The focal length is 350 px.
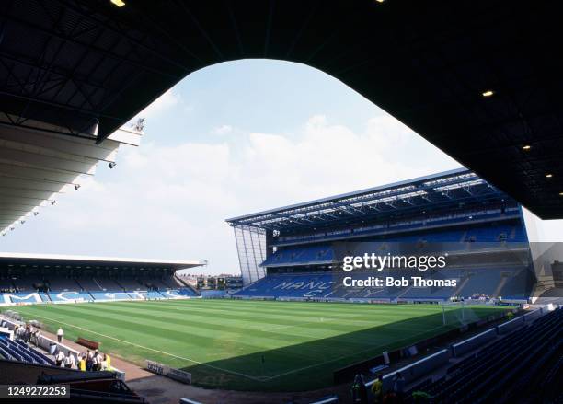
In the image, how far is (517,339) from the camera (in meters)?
18.9

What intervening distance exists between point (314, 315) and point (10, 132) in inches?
1306

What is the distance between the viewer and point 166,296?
7731cm

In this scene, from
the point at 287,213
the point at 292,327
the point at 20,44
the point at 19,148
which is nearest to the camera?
the point at 20,44

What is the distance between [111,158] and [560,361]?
2031cm

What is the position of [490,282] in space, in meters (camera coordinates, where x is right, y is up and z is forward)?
(30.86, -11.80, 52.25)

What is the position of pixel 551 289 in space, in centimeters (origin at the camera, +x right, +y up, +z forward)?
(4100, -1327, 5381)

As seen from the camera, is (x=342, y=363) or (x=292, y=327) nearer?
(x=342, y=363)

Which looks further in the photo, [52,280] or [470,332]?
[52,280]

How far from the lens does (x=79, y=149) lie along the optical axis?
16.5 metres

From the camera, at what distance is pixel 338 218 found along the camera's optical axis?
75.2 meters

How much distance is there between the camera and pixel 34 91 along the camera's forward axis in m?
12.0

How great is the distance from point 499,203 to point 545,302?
64.1 ft

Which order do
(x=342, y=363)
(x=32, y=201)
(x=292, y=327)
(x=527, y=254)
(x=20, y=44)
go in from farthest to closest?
(x=527, y=254) > (x=292, y=327) > (x=32, y=201) > (x=342, y=363) > (x=20, y=44)

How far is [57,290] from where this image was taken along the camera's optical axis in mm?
68312

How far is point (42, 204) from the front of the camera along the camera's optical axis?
2575 cm

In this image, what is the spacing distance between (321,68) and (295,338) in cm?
2060

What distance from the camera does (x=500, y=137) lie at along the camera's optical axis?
17516mm

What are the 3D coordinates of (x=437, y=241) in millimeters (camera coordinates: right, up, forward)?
(28119, -7134, 63906)

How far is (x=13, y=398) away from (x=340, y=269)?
6801cm

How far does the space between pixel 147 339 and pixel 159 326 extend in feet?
21.2

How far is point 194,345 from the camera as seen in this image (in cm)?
2442

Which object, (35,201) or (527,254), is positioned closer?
(35,201)
